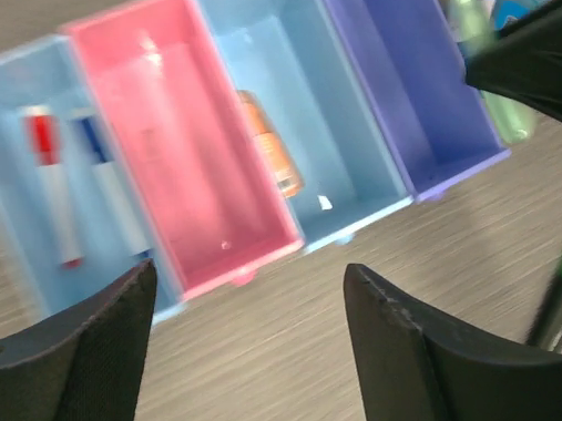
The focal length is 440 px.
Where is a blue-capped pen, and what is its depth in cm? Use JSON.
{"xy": [104, 166], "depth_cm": 30.0}
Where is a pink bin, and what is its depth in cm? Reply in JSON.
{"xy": [146, 53], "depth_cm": 31.2}
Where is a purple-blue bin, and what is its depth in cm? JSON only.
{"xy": [439, 133], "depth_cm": 33.2}
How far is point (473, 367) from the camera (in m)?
0.064
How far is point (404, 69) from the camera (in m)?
0.338
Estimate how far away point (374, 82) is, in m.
0.345
